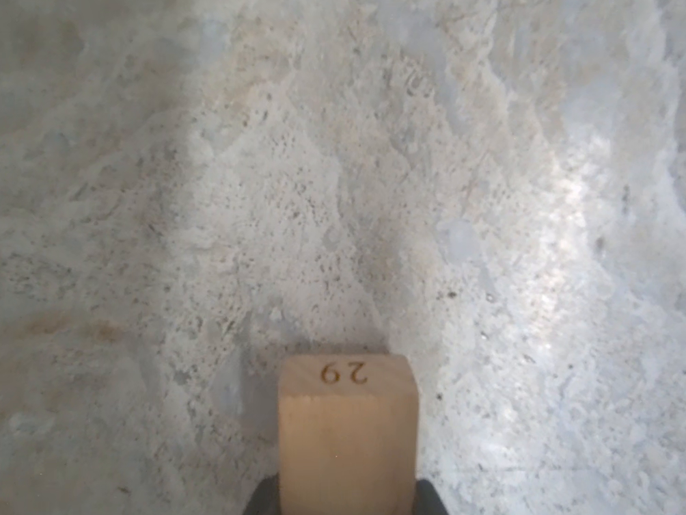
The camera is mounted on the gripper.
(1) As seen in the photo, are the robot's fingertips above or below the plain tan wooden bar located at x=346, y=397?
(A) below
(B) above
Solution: A
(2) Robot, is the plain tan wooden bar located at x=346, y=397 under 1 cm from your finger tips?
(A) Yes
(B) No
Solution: B
